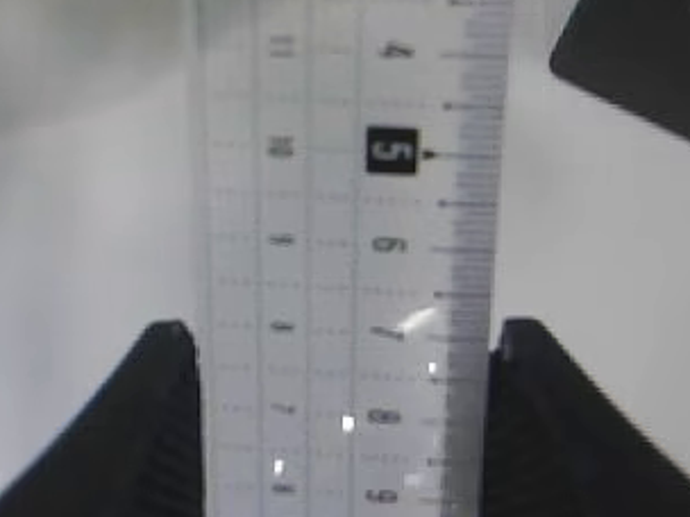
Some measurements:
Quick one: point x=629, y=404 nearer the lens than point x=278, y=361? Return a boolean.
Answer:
false
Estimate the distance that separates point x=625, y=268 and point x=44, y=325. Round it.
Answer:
20 centimeters
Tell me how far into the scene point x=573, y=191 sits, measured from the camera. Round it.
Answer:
38 centimeters
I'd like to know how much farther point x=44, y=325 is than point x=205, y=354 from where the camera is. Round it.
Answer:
25 centimeters
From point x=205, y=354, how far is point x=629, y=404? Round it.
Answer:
27 centimeters
